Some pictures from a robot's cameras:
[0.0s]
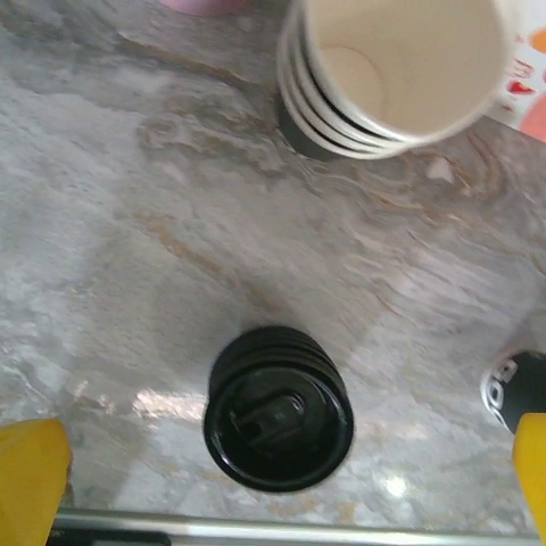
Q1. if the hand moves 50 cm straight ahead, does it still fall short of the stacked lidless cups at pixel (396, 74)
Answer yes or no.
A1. no

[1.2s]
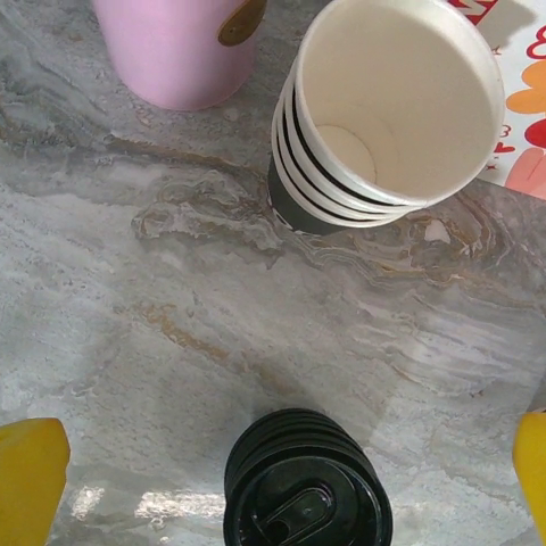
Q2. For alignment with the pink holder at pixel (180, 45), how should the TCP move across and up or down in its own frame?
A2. 6.0 cm to the left / 8.0 cm up

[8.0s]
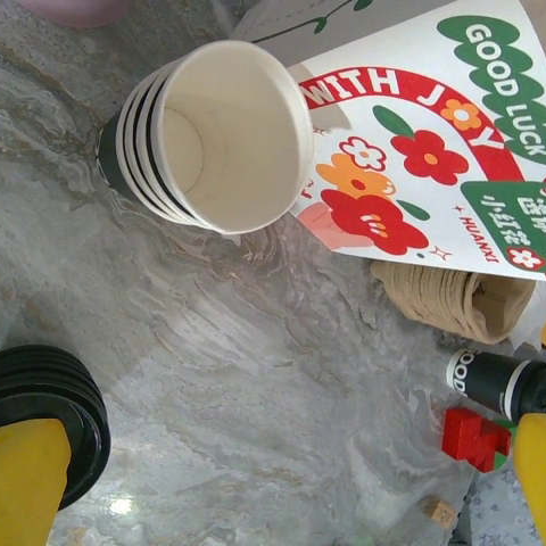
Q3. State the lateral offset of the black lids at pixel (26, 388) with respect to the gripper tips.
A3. 14.8 cm to the left

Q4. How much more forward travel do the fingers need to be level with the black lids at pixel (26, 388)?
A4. 12.9 cm

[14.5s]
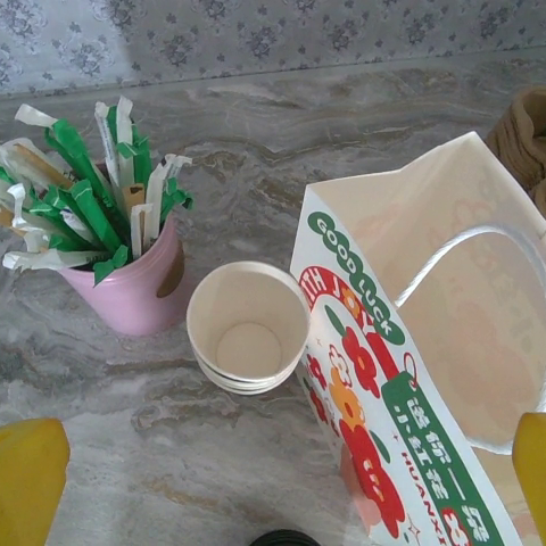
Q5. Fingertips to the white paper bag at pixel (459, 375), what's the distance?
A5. 32.3 cm

